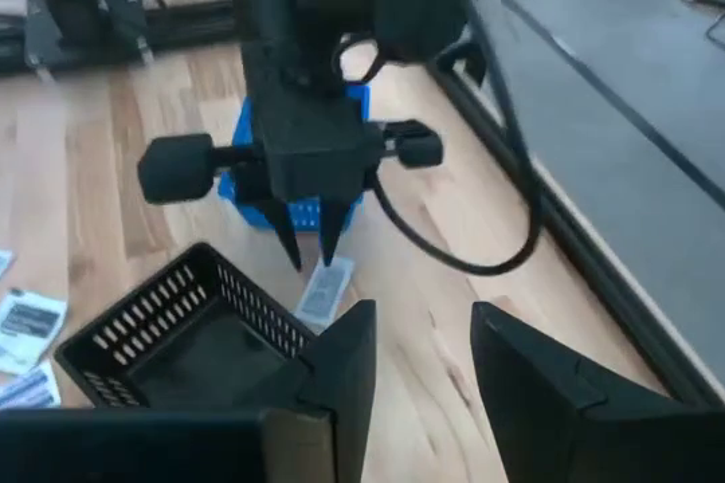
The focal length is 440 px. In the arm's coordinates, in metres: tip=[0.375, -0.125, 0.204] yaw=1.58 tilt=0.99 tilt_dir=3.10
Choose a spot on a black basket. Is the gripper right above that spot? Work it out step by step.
Black basket: at (196, 336)
Spot straight below the gripper: (375, 466)
Error right in the picture ≈ -0.135 m
Error up in the picture ≈ 0.086 m
Picture right, in the arm's axes = (cos(yaw), sin(yaw)) = (cos(1.58), sin(1.58)) = (-0.009, 1.000)
Picture up, in the arm's axes = (-sin(yaw), cos(yaw)) = (-1.000, -0.009)
Move = error right × picture right + error up × picture up = -0.135 × (-0.009, 1.000) + 0.086 × (-1.000, -0.009) = (-0.085, -0.136) m
Goal = tip + move = (0.375, -0.125) + (-0.085, -0.136) = (0.290, -0.261) m
Length of the move = √((-0.085)² + (-0.136)²) = 0.160 m
Lined up (within 0.02 m)? 0.160 ≥ 0.02, so no
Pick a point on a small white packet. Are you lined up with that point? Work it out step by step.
Small white packet: at (16, 334)
Spot straight below the gripper: (375, 466)
Error right in the picture ≈ -0.264 m
Error up in the picture ≈ 0.082 m
Picture right, in the arm's axes = (cos(yaw), sin(yaw)) = (cos(1.58), sin(1.58)) = (-0.009, 1.000)
Picture up, in the arm's axes = (-sin(yaw), cos(yaw)) = (-1.000, -0.009)
Move = error right × picture right + error up × picture up = -0.264 × (-0.009, 1.000) + 0.082 × (-1.000, -0.009) = (-0.080, -0.265) m
Goal = tip + move = (0.375, -0.125) + (-0.080, -0.265) = (0.295, -0.390) m
Length of the move = √((-0.080)² + (-0.265)²) = 0.277 m
Lined up (within 0.02 m)? 0.277 ≥ 0.02, so no
